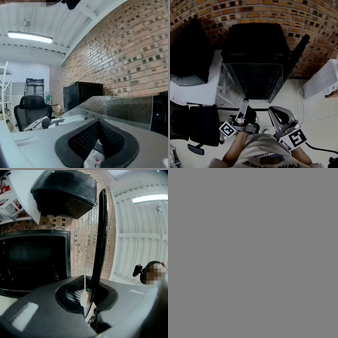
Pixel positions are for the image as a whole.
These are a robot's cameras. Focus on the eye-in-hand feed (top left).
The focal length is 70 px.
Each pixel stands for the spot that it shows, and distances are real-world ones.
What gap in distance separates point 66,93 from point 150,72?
2.988 ft

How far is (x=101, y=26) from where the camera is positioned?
0.946 m

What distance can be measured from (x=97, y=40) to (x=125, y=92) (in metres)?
0.937

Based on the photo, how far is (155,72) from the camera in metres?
0.372

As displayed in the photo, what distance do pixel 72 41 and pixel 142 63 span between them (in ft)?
7.297

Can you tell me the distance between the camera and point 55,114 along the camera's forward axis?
2310 mm

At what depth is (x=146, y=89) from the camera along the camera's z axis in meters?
0.440

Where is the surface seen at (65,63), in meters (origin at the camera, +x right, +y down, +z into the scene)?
(-0.653, -0.699, 2.386)

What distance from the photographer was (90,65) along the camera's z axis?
114.8 cm

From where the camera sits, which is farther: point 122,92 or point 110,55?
point 110,55

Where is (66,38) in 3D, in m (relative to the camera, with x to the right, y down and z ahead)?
(-0.585, -1.406, 1.977)

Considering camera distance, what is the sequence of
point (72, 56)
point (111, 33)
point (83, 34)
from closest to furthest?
point (111, 33) < point (83, 34) < point (72, 56)

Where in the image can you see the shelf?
(3,85)

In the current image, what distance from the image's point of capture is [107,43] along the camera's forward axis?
2.746ft

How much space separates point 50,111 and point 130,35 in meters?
1.361

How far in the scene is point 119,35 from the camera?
0.684 meters

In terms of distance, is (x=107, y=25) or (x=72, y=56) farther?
(x=72, y=56)

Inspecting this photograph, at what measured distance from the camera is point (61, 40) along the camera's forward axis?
206.5 centimetres
